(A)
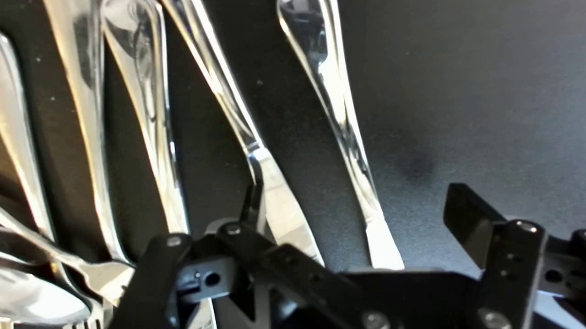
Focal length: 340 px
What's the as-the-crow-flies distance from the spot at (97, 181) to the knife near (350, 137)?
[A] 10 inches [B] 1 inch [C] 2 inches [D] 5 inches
D

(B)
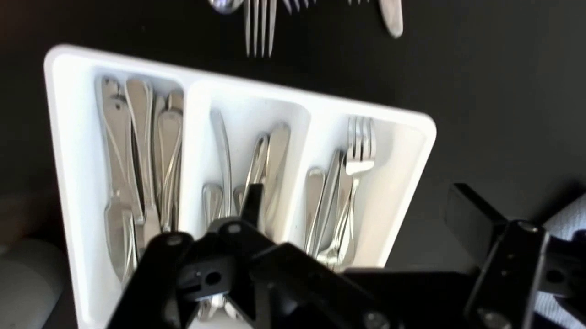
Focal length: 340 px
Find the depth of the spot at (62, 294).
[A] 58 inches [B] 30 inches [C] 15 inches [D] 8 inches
C

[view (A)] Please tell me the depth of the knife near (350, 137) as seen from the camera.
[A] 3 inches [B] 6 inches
B

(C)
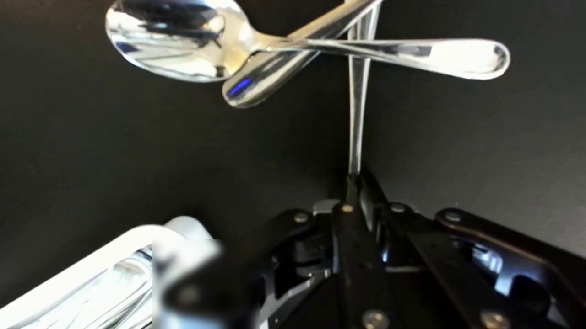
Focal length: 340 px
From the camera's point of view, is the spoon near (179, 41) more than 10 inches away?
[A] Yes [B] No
B

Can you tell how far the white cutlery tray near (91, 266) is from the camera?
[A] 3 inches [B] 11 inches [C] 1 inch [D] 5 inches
D

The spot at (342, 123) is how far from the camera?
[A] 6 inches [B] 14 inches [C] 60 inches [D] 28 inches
A

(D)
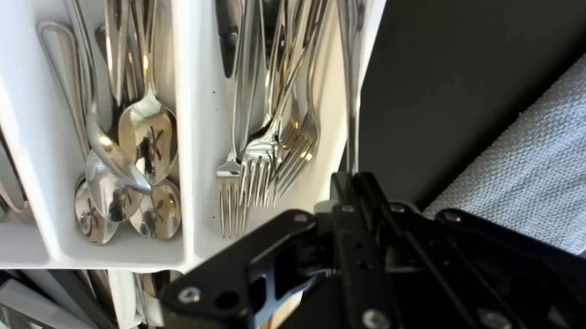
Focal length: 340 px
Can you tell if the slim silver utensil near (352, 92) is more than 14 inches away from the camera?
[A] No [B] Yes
A

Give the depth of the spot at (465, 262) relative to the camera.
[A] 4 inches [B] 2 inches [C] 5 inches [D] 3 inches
A

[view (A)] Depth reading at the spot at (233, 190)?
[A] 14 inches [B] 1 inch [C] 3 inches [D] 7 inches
D

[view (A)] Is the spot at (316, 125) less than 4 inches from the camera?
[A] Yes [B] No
B

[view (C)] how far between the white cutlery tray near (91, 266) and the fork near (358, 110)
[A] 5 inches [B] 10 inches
A

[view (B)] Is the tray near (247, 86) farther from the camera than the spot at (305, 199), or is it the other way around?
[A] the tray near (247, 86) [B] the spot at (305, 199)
B

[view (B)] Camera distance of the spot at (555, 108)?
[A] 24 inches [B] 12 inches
B

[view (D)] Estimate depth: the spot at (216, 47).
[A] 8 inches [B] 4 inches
A

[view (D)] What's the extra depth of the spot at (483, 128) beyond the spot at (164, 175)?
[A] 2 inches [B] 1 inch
A

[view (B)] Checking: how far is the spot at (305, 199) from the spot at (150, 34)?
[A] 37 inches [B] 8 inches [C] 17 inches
B

